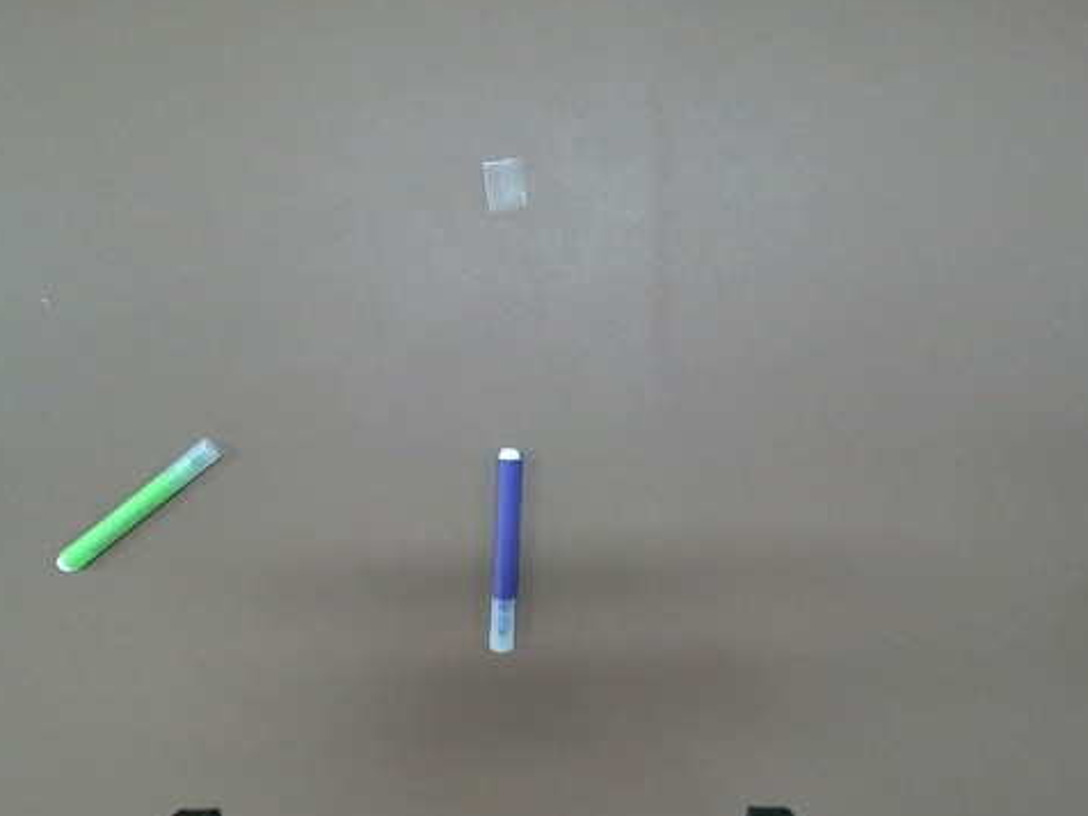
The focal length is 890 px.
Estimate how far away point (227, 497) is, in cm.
57.7
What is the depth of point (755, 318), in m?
0.55
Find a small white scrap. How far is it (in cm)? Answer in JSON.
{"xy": [501, 174], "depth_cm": 54.0}
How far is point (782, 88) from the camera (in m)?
0.53
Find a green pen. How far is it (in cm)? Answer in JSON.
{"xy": [202, 456], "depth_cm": 56.8}
